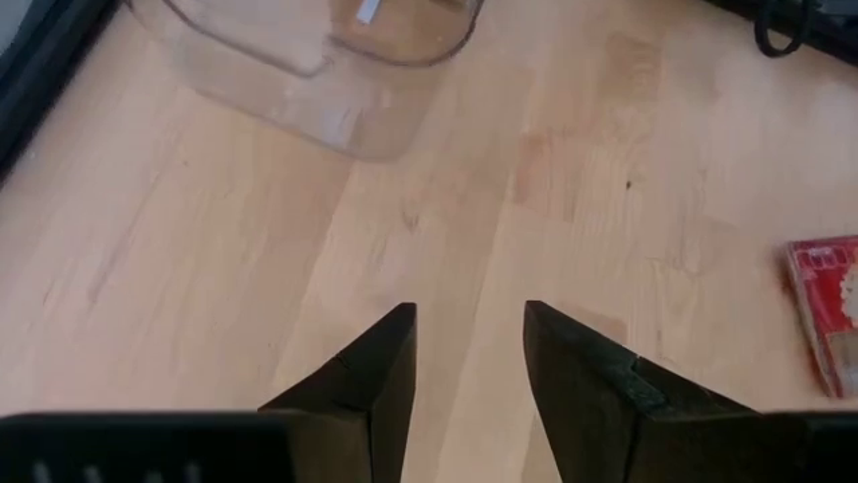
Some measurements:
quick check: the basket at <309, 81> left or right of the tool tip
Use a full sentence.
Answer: In the photo, the basket at <309, 81> is found to the left of the gripper.
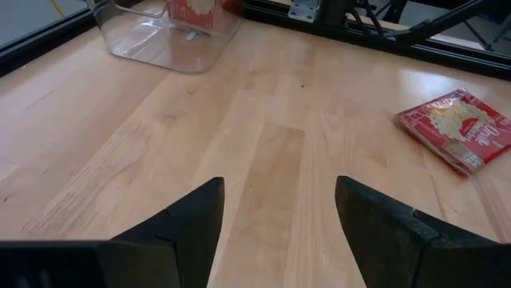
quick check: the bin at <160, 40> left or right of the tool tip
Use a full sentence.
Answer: In the photo, the bin at <160, 40> is found to the left of the gripper.
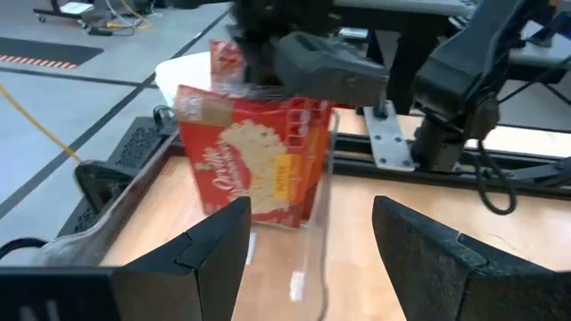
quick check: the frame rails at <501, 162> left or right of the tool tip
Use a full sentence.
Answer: In the photo, the frame rails at <501, 162> is found to the right of the gripper.
